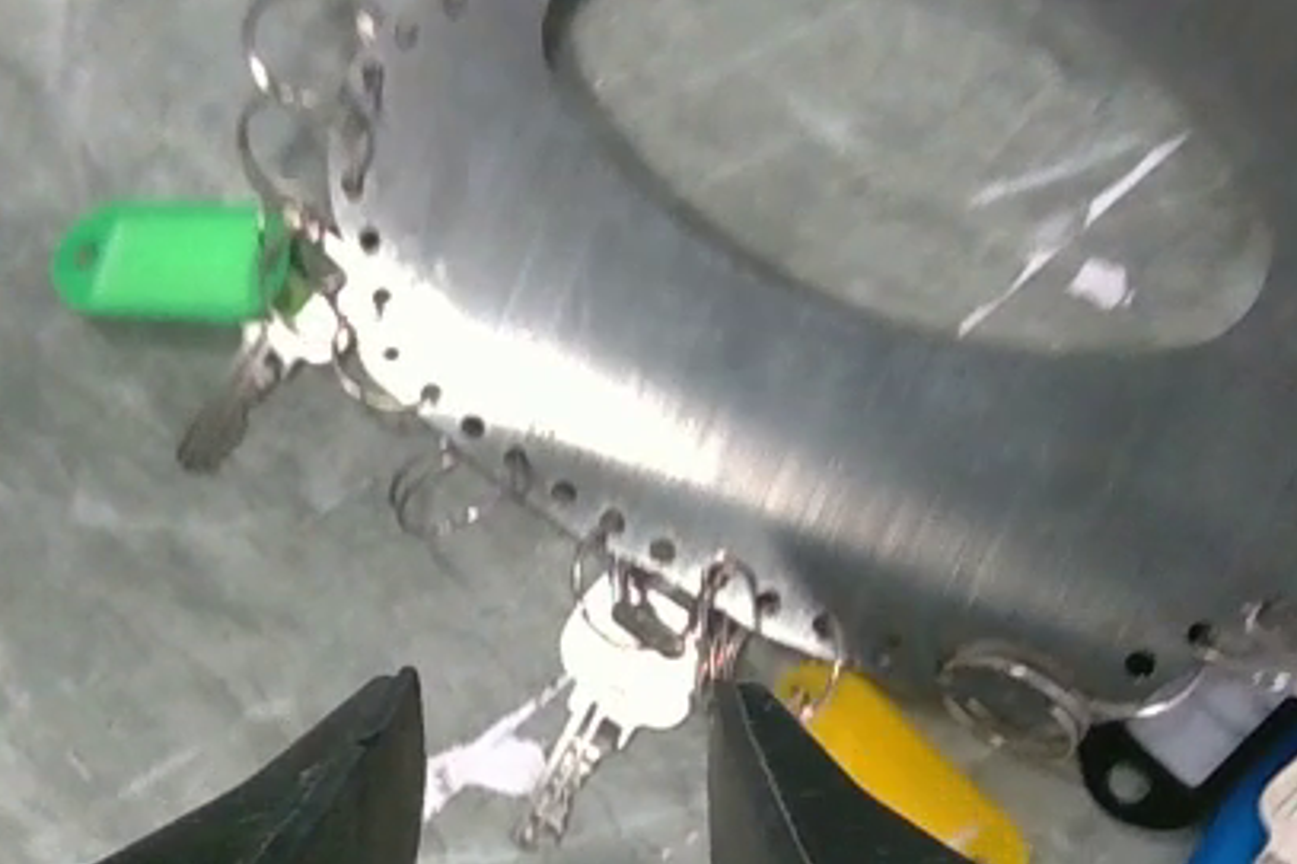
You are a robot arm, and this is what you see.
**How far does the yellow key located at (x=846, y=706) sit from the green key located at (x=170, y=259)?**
approx. 13.8 centimetres

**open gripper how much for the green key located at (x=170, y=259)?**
approx. 2.1 centimetres

